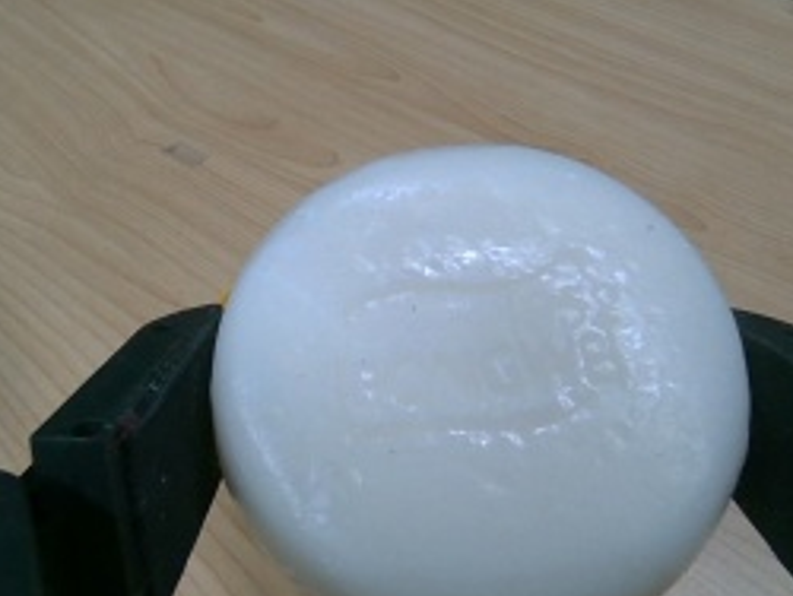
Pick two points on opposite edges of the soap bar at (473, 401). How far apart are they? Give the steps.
Physical size ≈ 6.2 cm
Endpoints: (214, 401), (747, 401)
Size in pixels = 747 - 214 = 533 px
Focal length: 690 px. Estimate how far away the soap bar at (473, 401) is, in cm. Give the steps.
Distance from the camera = focal length * physical size / size in pixels = 690 * 6.2 / 533 = 8.0 cm
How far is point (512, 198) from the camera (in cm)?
8.4
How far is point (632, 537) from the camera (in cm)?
7.3
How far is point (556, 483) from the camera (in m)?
0.074
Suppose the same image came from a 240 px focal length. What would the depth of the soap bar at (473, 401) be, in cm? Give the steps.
Distance from the camera = focal length * physical size / size in pixels = 240 * 6.2 / 533 = 2.8 cm
